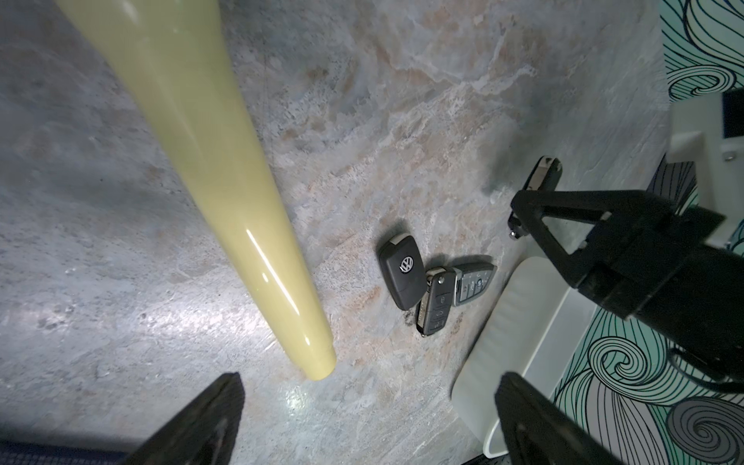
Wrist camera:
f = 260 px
the Volkswagen badge at pixel <407, 264> depth value (cm):
20.1
gripper advance to level with the silver-faced fob at pixel <473, 282> (cm):
15.7
the black flip key at pixel <437, 305> from gripper fingertips (cm):
15.8
L/R offset to the silver-faced fob at pixel <473, 282> (cm; positive means right):
+10.9
